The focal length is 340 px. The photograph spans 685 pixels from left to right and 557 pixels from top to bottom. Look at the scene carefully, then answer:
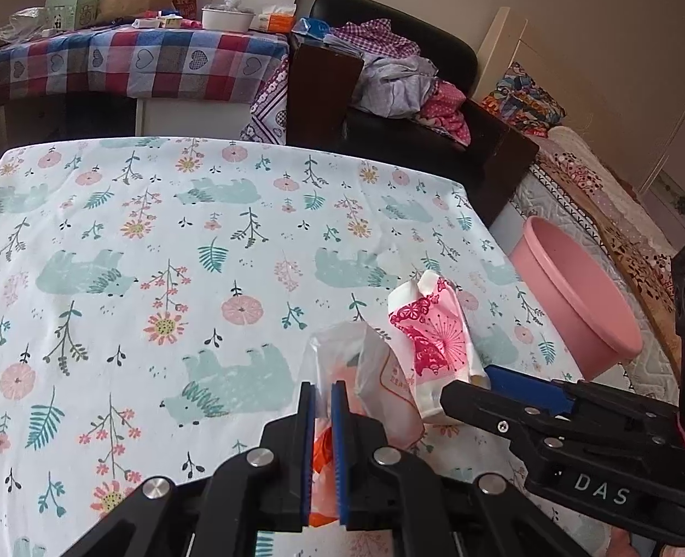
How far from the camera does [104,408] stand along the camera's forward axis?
0.374 feet

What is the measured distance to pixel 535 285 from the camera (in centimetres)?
31.2

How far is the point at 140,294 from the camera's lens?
163 millimetres

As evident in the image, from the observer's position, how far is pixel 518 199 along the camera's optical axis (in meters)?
1.172

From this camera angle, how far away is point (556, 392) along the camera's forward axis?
0.151m

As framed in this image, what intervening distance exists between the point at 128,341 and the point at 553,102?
1.925 m

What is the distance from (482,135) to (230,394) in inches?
49.99

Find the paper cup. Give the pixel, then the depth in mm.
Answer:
(434, 342), 177 mm

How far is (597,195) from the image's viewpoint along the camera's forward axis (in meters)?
1.022

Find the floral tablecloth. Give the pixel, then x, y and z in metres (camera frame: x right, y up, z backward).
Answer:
(119, 276), at (-0.129, 0.004, -0.165)

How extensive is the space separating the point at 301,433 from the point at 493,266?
289 mm

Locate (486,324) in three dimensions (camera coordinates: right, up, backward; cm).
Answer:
(11.6, -3.5, -25.3)

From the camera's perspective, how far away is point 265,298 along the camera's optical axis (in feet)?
0.635

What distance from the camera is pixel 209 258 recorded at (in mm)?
199

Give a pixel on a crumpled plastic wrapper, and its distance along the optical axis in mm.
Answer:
[371,380], 118 mm

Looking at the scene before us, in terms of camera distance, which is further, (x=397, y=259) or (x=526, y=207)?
(x=526, y=207)

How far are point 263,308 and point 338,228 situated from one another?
107 millimetres

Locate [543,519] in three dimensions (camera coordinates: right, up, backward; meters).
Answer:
(0.045, -0.050, -0.049)

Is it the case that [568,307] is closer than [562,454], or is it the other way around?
[562,454]
